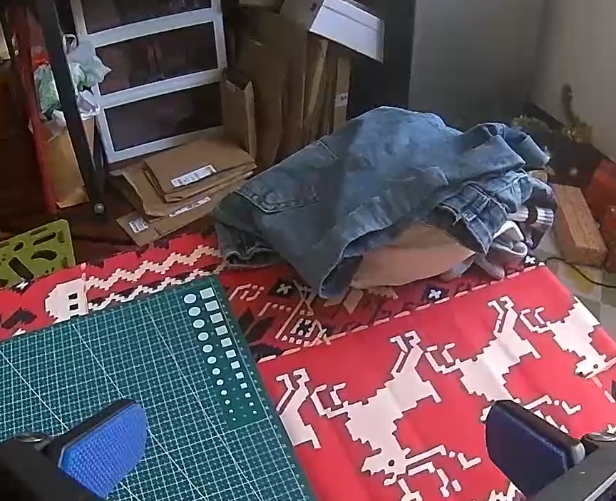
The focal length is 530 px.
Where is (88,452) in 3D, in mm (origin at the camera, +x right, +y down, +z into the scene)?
(-47, 43, 101)

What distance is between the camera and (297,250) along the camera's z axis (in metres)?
0.613

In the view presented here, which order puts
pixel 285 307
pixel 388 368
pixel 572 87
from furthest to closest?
pixel 572 87 > pixel 285 307 > pixel 388 368

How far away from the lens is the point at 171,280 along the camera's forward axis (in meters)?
0.599

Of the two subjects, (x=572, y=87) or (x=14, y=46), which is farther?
(x=572, y=87)

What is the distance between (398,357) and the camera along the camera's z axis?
564 millimetres

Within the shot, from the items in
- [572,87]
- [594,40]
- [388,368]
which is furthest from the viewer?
[572,87]

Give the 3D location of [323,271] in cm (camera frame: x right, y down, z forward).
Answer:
(1.7, 2.3, 58.2)

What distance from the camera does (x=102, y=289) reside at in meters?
0.582

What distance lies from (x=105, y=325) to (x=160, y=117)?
4.428 feet

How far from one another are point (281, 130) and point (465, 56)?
0.648 meters

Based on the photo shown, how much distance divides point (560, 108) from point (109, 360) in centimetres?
181.0

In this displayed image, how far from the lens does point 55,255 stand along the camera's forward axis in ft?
4.296

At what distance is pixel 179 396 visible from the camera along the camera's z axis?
499 millimetres

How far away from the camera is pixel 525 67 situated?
1.709 meters

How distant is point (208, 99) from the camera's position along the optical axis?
5.788ft

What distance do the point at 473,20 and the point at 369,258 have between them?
1282 mm

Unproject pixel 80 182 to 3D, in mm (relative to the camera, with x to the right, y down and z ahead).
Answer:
(-687, -211, 1490)

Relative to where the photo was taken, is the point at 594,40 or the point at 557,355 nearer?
the point at 557,355

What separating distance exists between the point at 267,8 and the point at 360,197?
118.6 cm

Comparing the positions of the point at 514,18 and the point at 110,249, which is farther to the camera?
the point at 514,18

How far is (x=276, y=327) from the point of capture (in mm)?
594

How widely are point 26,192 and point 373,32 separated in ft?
3.812
